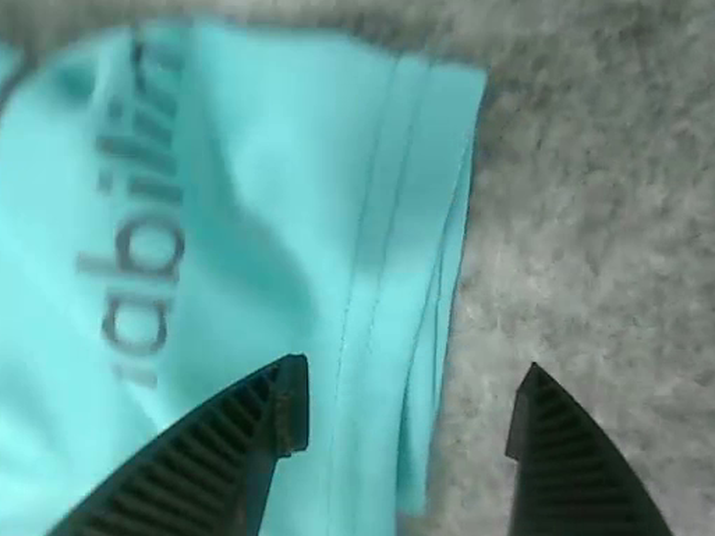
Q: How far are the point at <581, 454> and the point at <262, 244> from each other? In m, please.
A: 0.083 m
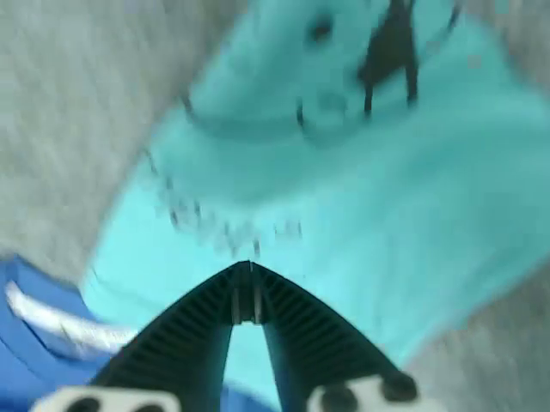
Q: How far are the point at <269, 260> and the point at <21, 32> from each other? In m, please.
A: 0.151 m
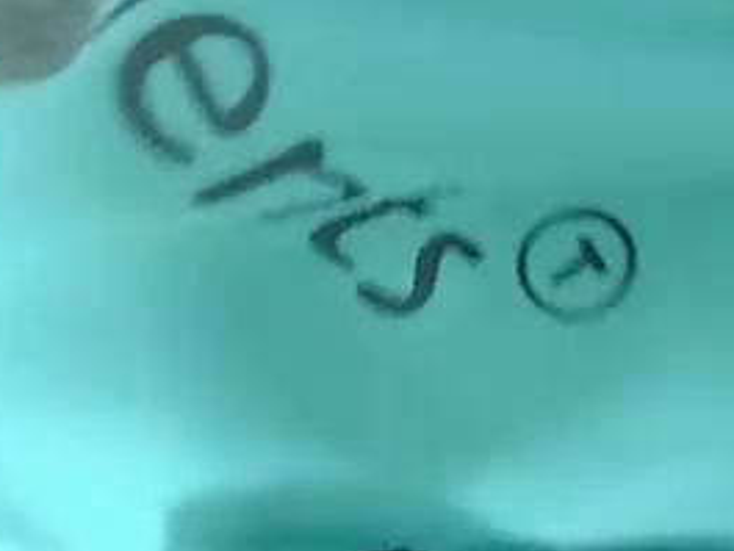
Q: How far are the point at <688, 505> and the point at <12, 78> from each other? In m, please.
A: 0.088 m
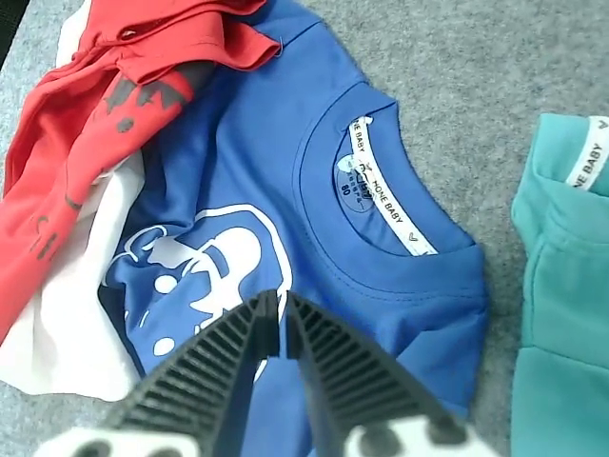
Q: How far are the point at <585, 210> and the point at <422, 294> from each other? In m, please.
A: 0.077 m
